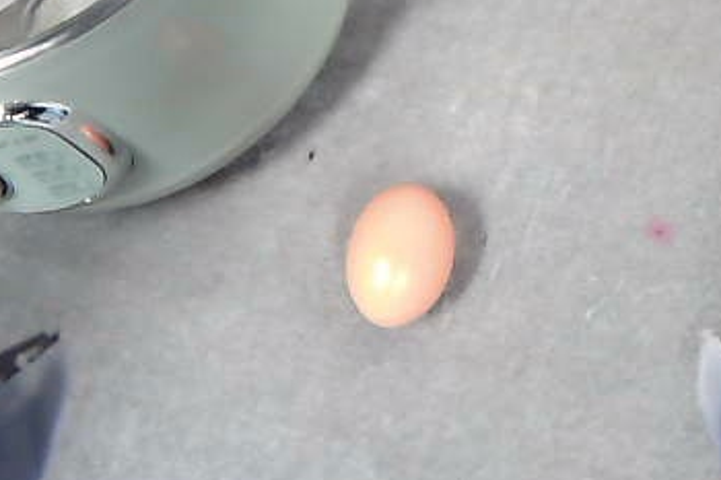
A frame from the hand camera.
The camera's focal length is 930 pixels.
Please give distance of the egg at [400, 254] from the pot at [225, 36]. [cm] ~10.7 cm.
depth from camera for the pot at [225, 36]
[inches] ~13.9 in.
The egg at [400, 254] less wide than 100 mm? Yes.
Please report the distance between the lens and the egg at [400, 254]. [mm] ~361 mm.
